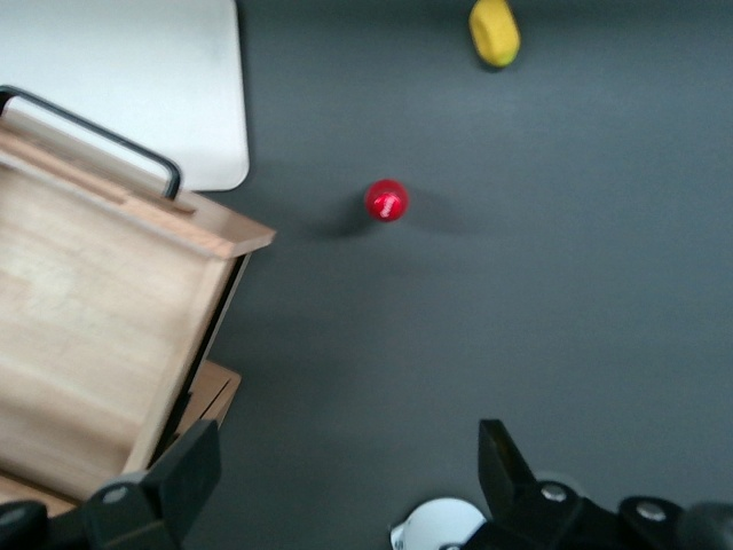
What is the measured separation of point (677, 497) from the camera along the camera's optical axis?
75.1 cm

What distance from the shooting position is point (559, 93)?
2.022 feet

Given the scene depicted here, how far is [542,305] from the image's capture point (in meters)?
0.679

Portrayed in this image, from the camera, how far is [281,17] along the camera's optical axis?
1.947 feet

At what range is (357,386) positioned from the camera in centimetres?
70.1

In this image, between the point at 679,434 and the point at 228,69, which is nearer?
the point at 228,69

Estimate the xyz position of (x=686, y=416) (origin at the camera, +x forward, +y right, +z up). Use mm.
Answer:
(721, 520, -233)

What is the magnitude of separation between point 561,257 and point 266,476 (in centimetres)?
59.0

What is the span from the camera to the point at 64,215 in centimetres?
37.2

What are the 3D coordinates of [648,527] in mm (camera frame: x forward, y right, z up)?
(84, 53, -48)

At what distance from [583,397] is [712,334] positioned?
225 millimetres

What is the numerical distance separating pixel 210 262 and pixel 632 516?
29.9cm

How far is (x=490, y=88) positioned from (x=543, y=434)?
547 millimetres

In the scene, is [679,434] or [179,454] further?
[679,434]

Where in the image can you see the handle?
(105, 134)

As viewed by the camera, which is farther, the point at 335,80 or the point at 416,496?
the point at 416,496

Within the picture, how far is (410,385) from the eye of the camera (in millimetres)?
702

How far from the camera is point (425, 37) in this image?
1.967 ft
